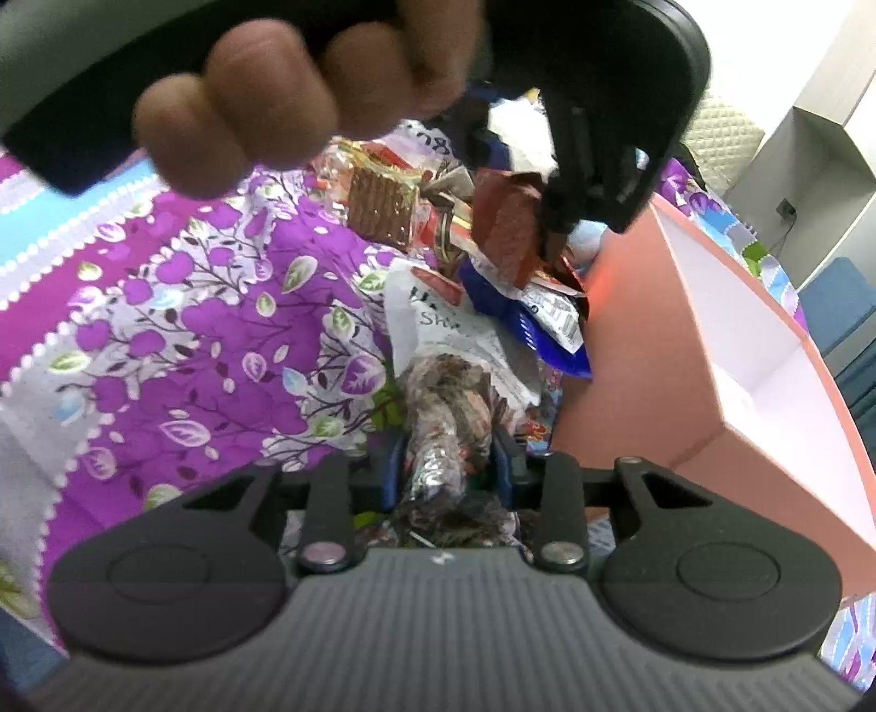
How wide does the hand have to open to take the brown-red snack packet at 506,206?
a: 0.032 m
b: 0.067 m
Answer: a: 0.032 m
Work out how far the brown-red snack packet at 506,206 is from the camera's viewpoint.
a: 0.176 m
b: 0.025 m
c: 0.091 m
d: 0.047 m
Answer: a: 0.176 m
